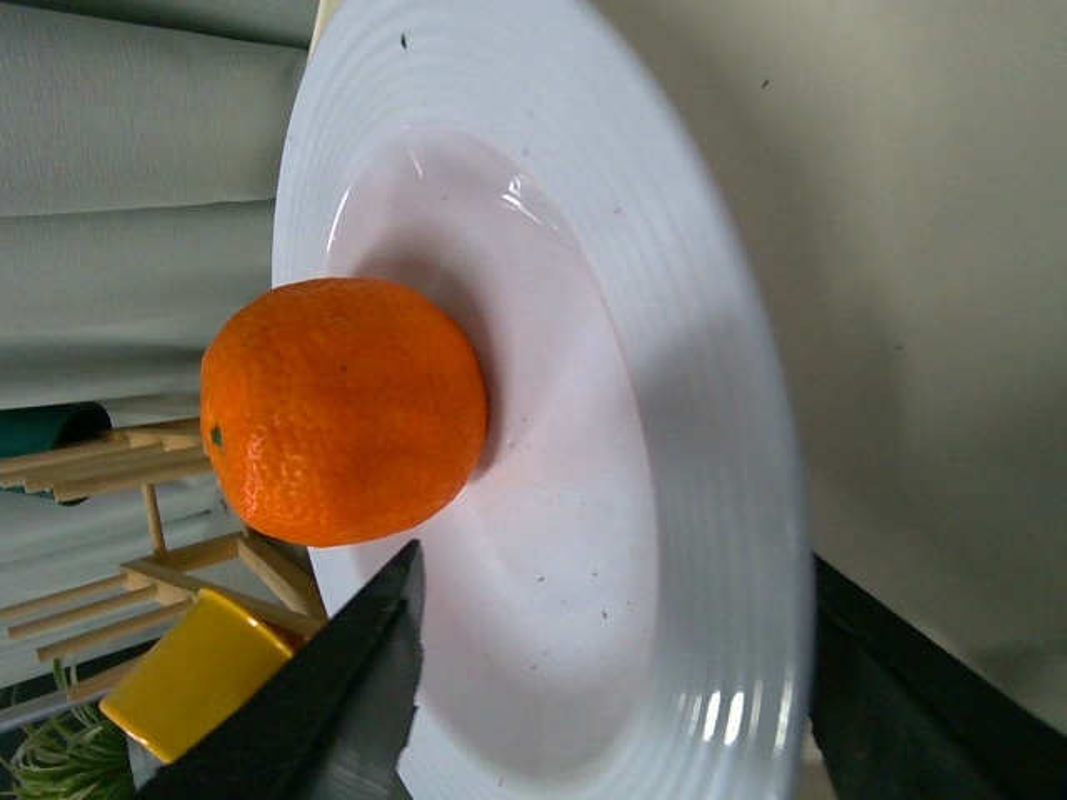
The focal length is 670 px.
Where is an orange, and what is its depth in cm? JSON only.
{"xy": [342, 409], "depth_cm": 14.5}
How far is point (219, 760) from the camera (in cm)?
6.2
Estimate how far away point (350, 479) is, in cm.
14.8
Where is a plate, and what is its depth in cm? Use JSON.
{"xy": [667, 334], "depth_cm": 9.3}
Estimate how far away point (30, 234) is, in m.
0.259
